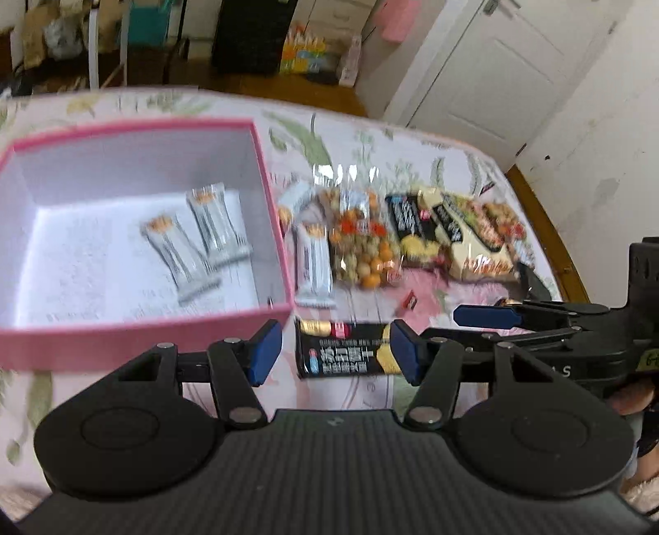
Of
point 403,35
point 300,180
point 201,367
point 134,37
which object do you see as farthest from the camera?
point 403,35

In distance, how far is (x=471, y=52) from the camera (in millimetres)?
1080

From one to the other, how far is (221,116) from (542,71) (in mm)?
1621

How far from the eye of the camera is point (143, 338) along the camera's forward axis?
0.161 meters

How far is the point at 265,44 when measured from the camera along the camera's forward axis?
1270 mm

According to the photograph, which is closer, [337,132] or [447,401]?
[447,401]

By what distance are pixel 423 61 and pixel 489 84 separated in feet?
1.279

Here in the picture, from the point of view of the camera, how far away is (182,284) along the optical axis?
26.3 cm

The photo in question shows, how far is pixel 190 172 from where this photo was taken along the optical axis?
0.312 meters

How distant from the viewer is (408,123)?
142.5 centimetres

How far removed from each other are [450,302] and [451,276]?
4.3 cm

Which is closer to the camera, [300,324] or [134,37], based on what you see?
[300,324]

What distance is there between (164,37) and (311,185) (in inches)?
55.76

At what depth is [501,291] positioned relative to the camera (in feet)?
1.402

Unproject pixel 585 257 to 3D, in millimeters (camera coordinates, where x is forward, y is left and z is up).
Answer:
(1232, -1353, -13)

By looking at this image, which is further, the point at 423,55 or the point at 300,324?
the point at 423,55

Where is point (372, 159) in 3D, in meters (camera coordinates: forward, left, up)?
(0.495, -0.067, 0.160)

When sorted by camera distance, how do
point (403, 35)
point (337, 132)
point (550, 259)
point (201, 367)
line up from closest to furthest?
point (201, 367) → point (337, 132) → point (403, 35) → point (550, 259)

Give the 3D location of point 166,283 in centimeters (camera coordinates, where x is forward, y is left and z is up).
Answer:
(27.4, 16.5, -2.9)

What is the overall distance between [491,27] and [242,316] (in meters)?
1.517

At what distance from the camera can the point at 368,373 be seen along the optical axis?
10.98 inches

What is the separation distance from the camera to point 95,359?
0.171m

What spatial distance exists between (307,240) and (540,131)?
73.95 inches
